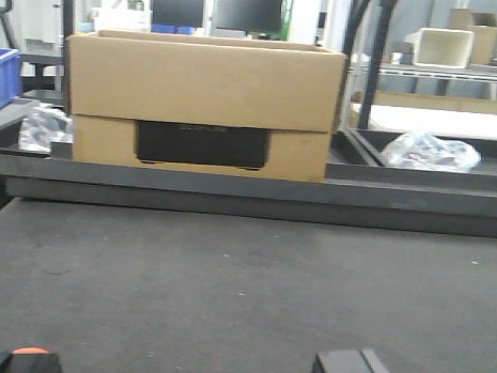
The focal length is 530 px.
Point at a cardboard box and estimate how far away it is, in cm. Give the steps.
Location: (254, 98)
Edge pixels: (71, 93), (334, 114)
Span in the image = sqrt((334 - 71)^2 + (114 - 93)^2) = 264 px
True span ≈ 45.2 cm
Depth = focal length * true span / span in the image = 530 * 45.2 / 264 = 90.7 cm
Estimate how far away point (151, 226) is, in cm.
89.5
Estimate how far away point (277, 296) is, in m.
0.706
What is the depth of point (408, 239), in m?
0.915
